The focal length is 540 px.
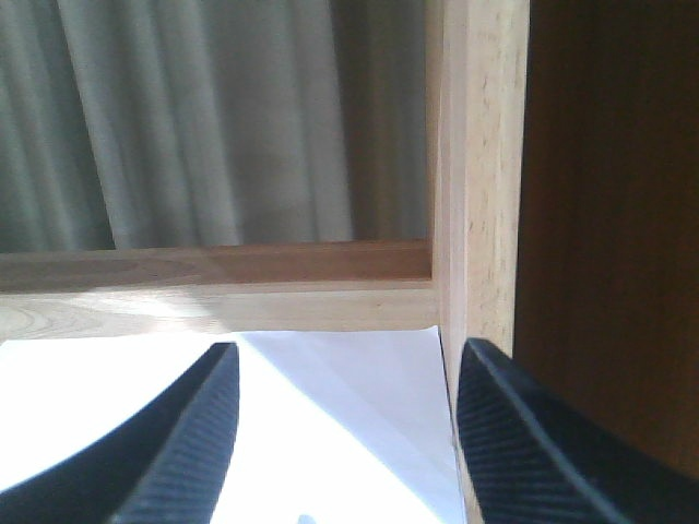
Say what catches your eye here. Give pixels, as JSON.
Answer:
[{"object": "paper", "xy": [327, 382]}]

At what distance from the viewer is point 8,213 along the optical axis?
0.64 metres

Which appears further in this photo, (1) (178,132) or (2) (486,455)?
(1) (178,132)

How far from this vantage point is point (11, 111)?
596 mm

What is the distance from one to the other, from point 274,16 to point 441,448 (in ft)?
1.53

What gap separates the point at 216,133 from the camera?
602 millimetres

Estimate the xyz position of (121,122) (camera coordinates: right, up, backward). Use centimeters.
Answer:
(-25.2, 13.7, -60.1)

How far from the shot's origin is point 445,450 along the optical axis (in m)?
0.28

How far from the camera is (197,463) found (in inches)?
3.46

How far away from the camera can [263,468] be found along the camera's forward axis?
286mm

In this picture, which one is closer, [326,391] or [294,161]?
[326,391]

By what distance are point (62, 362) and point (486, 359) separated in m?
0.36

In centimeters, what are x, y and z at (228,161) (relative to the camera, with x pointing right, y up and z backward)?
(-13.6, 9.7, -61.1)

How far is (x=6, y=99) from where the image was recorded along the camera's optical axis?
1.923 feet

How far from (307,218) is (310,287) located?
0.24m

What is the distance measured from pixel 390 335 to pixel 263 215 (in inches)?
11.68

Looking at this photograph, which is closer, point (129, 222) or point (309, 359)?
point (309, 359)

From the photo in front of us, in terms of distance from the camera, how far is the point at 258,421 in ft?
1.02
